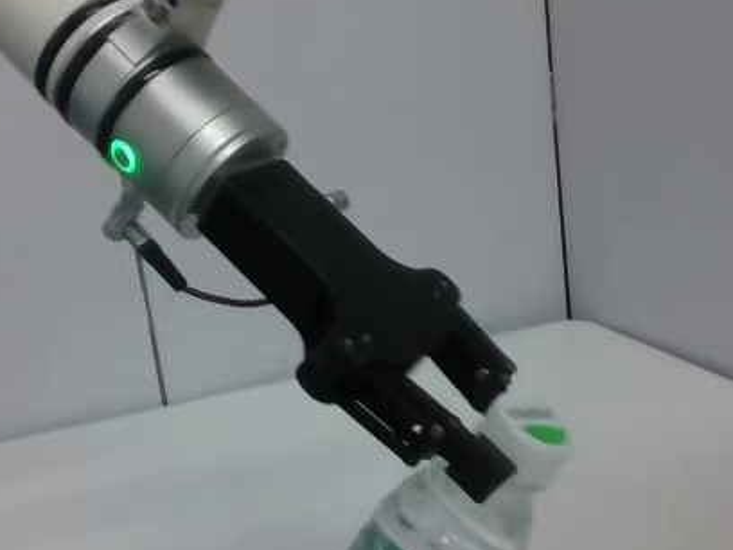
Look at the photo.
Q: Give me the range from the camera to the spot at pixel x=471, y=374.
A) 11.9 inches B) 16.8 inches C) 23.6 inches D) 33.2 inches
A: B)
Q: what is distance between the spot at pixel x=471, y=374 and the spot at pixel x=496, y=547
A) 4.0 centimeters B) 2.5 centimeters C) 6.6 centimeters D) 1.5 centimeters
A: C)
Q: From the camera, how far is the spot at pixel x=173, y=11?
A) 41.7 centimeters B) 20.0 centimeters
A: A)
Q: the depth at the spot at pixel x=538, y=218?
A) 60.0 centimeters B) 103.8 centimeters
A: B)
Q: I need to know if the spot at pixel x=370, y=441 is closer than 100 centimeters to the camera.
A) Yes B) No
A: A)
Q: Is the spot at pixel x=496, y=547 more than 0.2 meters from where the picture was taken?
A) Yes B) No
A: A)
